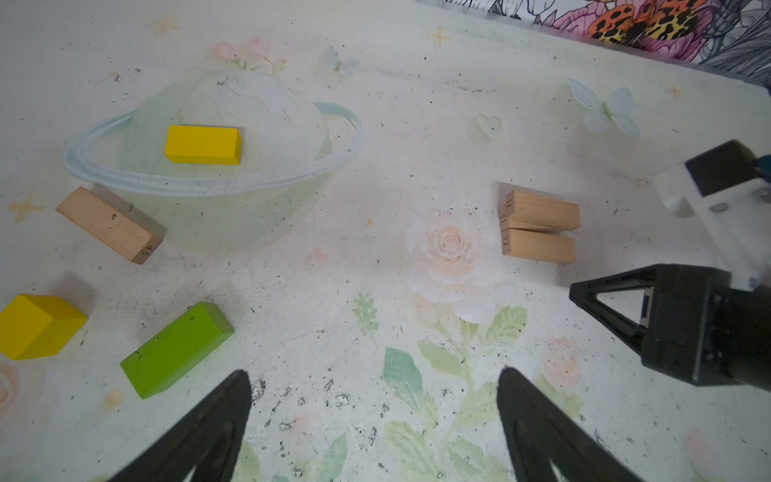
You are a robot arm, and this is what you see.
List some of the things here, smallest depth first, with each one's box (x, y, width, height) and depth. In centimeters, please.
1. green block: [120, 302, 114, 97]; 19.0 cm
2. wooden block: [56, 187, 106, 77]; 22.4 cm
3. yellow block: [165, 125, 76, 40]; 25.3 cm
4. wooden block: [499, 191, 82, 41]; 27.4 cm
5. wooden block: [502, 229, 73, 35]; 28.3 cm

